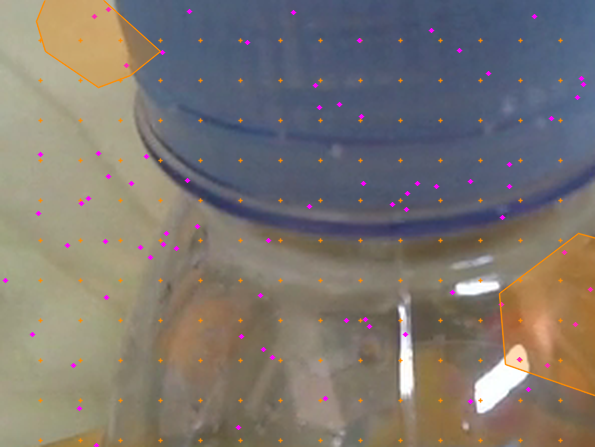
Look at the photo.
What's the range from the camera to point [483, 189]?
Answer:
2.8 inches
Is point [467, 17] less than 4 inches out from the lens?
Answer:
yes
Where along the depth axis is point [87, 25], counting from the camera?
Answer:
7.3 inches
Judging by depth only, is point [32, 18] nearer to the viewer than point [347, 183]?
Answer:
no
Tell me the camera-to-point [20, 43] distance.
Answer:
7.3 inches
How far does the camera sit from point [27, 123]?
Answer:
8.0 inches
